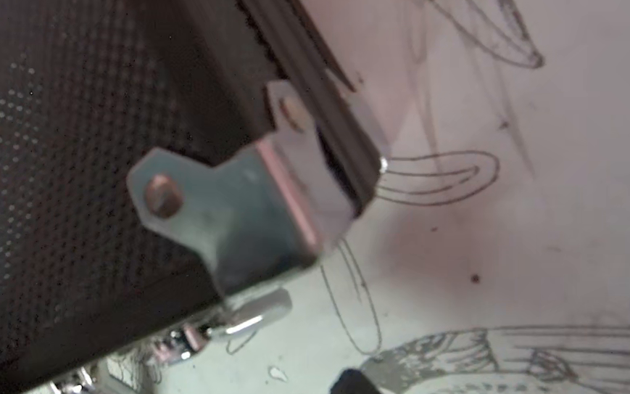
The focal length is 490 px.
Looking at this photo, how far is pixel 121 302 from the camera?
0.238 feet

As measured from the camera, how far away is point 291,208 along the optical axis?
0.202 feet

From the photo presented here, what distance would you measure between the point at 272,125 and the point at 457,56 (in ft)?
0.202

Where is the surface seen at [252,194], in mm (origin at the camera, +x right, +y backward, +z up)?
(-8, -62, 0)

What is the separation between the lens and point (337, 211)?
2.76 inches

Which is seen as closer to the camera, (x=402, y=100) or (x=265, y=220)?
(x=265, y=220)

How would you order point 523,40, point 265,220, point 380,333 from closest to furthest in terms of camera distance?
point 265,220, point 523,40, point 380,333

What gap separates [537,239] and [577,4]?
0.043m

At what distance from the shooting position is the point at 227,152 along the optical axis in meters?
0.062

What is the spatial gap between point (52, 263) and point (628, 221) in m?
0.105

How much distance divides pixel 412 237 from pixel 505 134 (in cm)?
2.8

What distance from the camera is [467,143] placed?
117 millimetres

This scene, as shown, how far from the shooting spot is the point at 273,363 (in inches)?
5.60

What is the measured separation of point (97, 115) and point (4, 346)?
0.162 ft

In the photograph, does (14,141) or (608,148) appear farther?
(608,148)

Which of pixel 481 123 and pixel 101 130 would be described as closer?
pixel 101 130

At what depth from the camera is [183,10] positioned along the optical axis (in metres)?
0.059

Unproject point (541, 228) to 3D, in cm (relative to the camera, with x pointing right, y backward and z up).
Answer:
(4.2, -11.8, -0.5)

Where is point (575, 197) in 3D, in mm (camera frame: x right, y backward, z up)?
(47, -115, 1)

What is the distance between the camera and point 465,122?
0.116 metres

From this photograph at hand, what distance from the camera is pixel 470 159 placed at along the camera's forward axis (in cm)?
11.7

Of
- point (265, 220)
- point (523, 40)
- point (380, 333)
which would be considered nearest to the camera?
point (265, 220)

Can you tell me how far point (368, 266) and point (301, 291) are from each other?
0.72 inches
